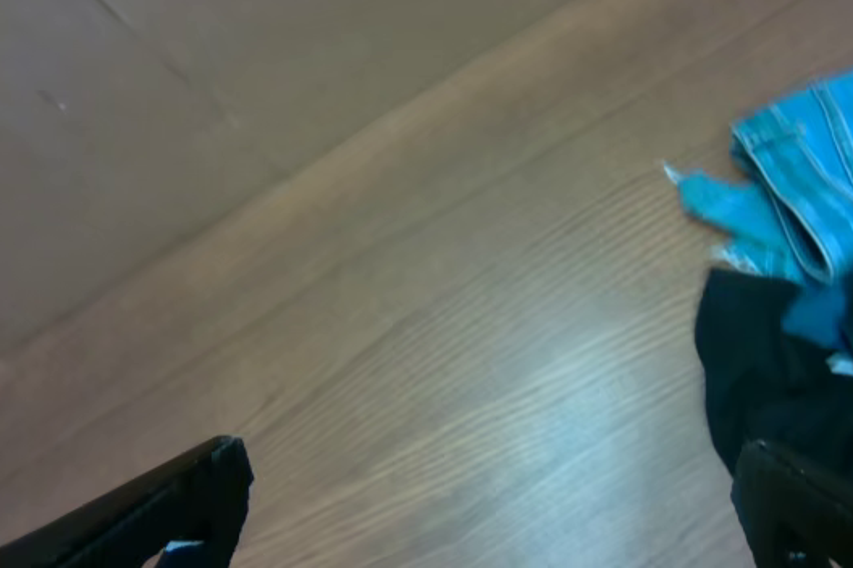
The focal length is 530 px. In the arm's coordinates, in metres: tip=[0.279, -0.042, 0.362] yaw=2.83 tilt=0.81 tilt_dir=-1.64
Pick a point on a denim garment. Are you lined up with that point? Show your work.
Denim garment: at (836, 147)
Going straight down, the gripper lands at: (603, 469)
Error right in the picture ≈ 0.202 m
Error up in the picture ≈ 0.241 m
Picture right, in the arm's axes = (cos(yaw), sin(yaw)) = (cos(2.83), sin(2.83)) = (-0.952, 0.307)
Picture up, in the arm's axes = (-sin(yaw), cos(yaw)) = (-0.307, -0.952)
Move = error right × picture right + error up × picture up = 0.202 × (-0.952, 0.307) + 0.241 × (-0.307, -0.952) = (-0.266, -0.167) m
Target = tip + move = (0.279, -0.042) + (-0.266, -0.167) = (0.013, -0.209) m
Length of the move = √((-0.266)² + (-0.167)²) = 0.314 m
Lined up (within 0.02 m)? 0.314 ≥ 0.02, so no
